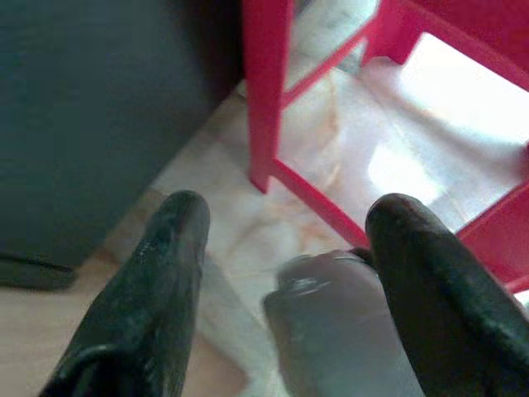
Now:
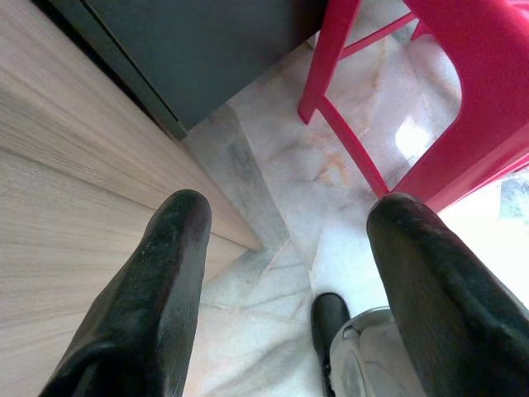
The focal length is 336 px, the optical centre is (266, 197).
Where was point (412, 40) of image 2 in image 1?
[361, 67]
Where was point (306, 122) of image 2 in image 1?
[263, 192]
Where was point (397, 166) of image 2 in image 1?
hidden
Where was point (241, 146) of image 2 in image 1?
hidden
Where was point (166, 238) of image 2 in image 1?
on the gripper
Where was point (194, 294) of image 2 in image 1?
on the gripper
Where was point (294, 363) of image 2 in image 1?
out of view
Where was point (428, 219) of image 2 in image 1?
on the gripper
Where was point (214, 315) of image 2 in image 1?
out of view
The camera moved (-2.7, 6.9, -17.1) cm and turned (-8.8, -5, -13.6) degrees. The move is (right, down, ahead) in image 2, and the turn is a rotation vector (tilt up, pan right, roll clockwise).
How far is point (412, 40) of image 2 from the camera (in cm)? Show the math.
In image 1: (361, 67)
Lens distortion: small
With the camera's turn undone = (361, 67) rotated by (8.8, 5, 13.6) degrees = (439, 32)
Disparity in x = 439 - 412 = 27 px
Pixels from centre = 439 - 266 = 173 px
Depth = (focal length * move right - pixels from centre * move ahead) / disparity = (336 * (-2.7) - 173 * (-17.1)) / 27 = (-907.2 - (-2958.3)) / 27 = 2051.1 / 27 = 76.0 cm
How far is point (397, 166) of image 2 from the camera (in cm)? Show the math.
In image 1: hidden, so can't triangulate
Depth: about 71.9 cm
